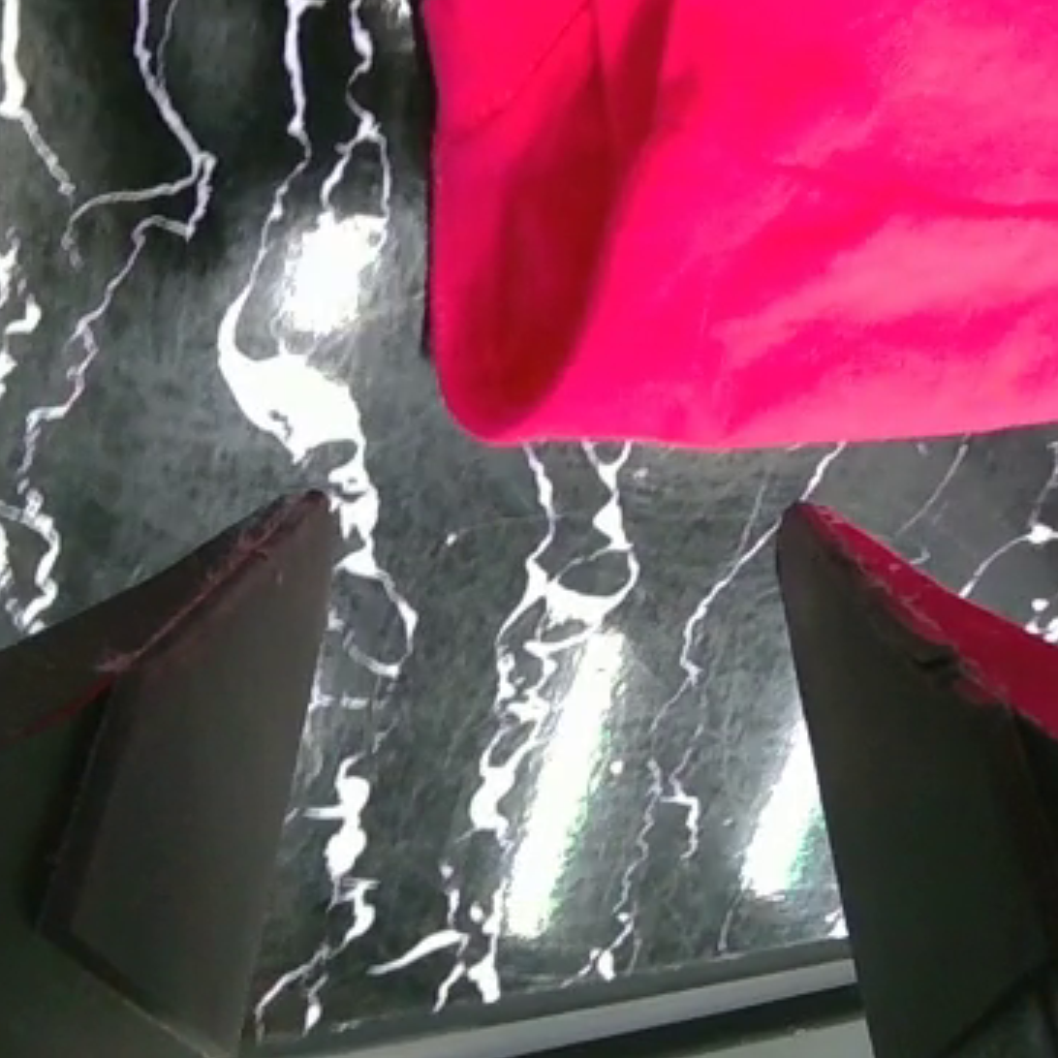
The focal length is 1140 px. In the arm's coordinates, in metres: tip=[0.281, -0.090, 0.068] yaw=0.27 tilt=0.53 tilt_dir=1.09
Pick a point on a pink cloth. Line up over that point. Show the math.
Pink cloth: pixel (949, 47)
Where the gripper would land: (452, 370)
Error right in the image ≈ 0.087 m
Error up in the image ≈ 0.048 m
Image right, in the arm's axes = (cos(yaw), sin(yaw)) = (cos(0.27), sin(0.27)) = (0.964, 0.267)
Image up, in the arm's axes = (-sin(yaw), cos(yaw)) = (-0.267, 0.964)
Move = error right × image right + error up × image up = 0.087 × (0.964, 0.267) + 0.048 × (-0.267, 0.964) = (0.071, 0.070) m
Goal = tip + move = (0.281, -0.090) + (0.071, 0.070) = (0.352, -0.020) m
Length of the move = √(0.071² + 0.070²) = 0.100 m
Lined up before moving (within 0.02 m)? 0.100 ≥ 0.02, so no
